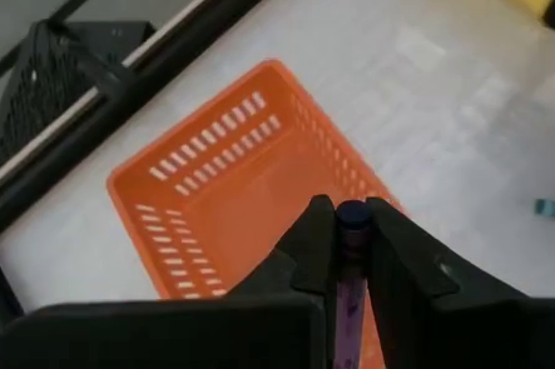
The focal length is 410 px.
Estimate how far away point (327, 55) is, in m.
0.28
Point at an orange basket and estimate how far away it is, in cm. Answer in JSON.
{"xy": [223, 187], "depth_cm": 25.3}
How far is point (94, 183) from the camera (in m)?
0.28
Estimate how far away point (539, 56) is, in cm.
25.1
